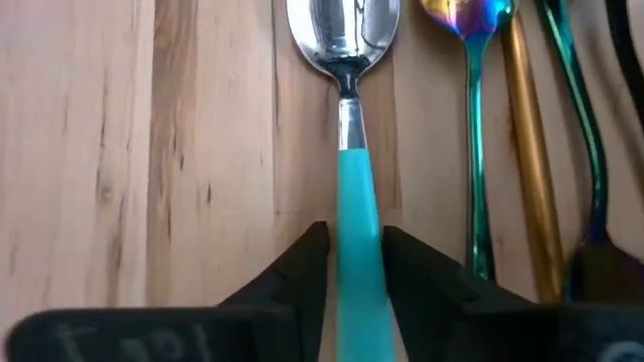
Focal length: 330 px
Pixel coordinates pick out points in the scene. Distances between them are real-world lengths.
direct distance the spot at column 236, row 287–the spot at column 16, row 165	7.9 cm
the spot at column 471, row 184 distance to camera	9.8 cm
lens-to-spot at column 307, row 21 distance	9.6 cm
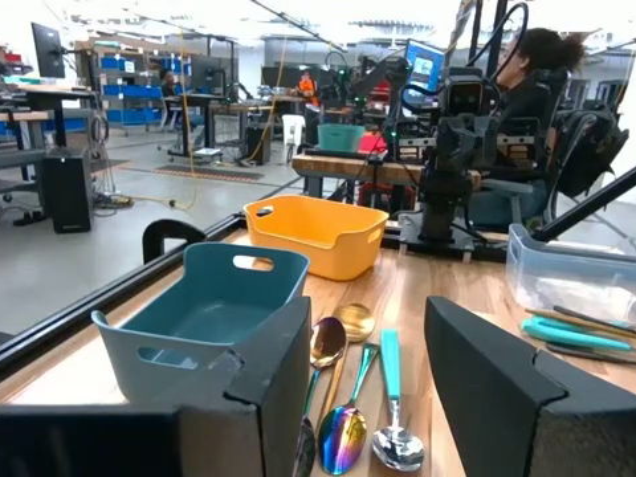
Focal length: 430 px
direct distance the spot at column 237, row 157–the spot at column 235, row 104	77.8 cm
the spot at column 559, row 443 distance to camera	5.4 cm
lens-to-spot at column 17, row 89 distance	350.1 cm
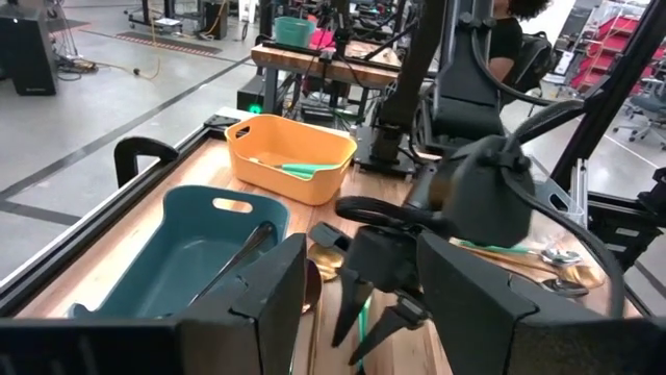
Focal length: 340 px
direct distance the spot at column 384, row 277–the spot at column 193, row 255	25.6 cm
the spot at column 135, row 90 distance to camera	319.1 cm
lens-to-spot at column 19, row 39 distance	257.3 cm
